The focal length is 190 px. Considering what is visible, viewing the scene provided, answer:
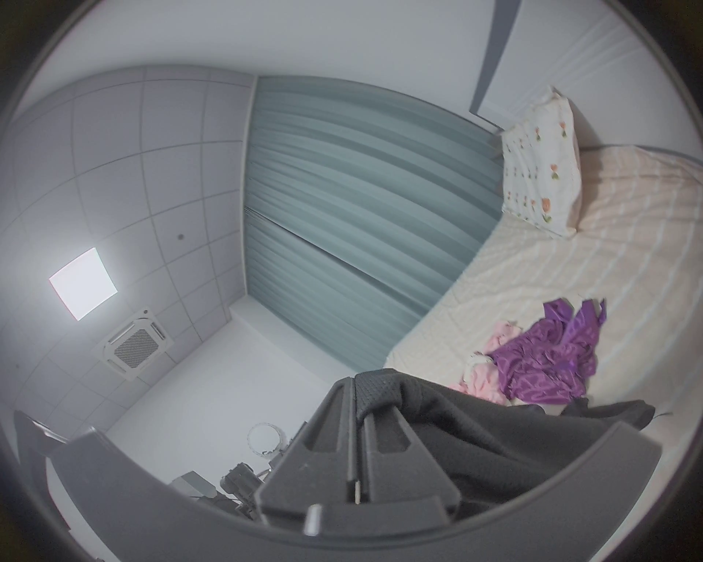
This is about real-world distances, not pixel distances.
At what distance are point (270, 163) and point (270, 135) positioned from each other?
0.974 ft

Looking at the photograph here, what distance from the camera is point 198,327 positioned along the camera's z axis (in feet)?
8.320

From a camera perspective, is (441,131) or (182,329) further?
(182,329)

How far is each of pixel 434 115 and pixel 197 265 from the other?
2.985 metres

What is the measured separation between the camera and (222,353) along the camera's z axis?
2.753 meters

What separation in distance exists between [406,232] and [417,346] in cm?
91.4

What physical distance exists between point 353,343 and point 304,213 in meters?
1.820

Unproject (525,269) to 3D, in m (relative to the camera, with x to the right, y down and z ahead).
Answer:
(0.613, -0.041, 0.516)

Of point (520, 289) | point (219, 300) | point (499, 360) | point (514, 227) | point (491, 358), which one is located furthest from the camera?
point (219, 300)

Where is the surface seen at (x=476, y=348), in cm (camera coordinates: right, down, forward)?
(46.4, 24.8, 59.8)

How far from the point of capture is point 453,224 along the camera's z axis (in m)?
1.333

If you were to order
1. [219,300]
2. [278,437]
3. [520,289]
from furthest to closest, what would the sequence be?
[219,300], [278,437], [520,289]

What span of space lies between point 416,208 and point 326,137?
0.998 m

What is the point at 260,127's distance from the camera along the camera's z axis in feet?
5.157

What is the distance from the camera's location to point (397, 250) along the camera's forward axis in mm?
1653

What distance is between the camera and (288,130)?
1483 millimetres

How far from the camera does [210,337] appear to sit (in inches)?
113.46

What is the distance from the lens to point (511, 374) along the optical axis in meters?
0.336

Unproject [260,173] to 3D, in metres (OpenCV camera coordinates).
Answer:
(-1.049, -1.251, 1.886)

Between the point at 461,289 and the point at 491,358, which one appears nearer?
the point at 491,358

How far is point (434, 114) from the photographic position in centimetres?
100.3

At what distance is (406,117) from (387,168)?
419 mm

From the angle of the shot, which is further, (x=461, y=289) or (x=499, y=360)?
(x=461, y=289)
